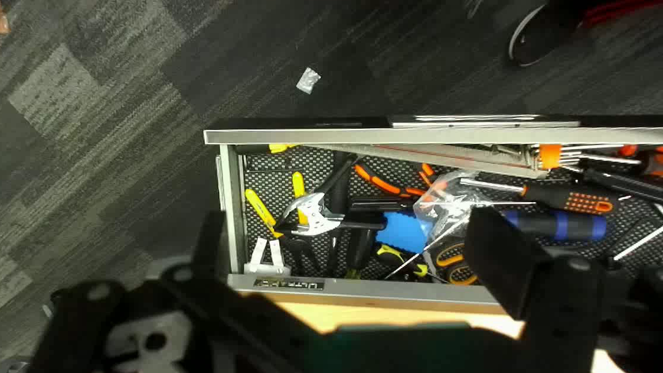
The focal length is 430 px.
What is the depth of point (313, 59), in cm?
127.8
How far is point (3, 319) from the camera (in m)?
1.81
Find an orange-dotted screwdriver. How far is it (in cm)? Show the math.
Location: (575, 198)
Endpoints: (461, 184), (617, 203)
Size in the image = √((617 - 461)² + (203 - 184)²) = 157 px
Real size ≈ 20.7 cm
Depth = focal length · real size / size in the image = 430 · 20.7 / 157 = 56.7 cm
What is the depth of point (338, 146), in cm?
56.7
